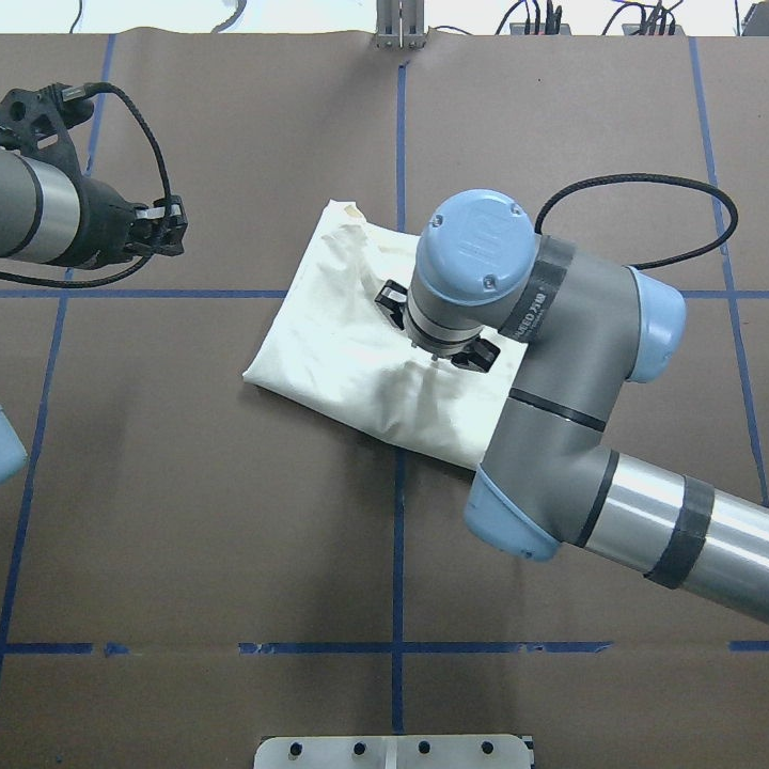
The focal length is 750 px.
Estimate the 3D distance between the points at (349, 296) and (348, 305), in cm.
1.6
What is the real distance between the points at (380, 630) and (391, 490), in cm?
14.5
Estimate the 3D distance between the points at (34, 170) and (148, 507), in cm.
40.0
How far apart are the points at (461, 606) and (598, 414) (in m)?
0.340
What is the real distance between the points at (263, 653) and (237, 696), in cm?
4.6
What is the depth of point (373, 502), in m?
0.813
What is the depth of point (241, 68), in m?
1.021
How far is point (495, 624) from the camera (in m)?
0.765
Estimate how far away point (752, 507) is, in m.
0.511
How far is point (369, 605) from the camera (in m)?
0.769
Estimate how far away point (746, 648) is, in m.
0.761
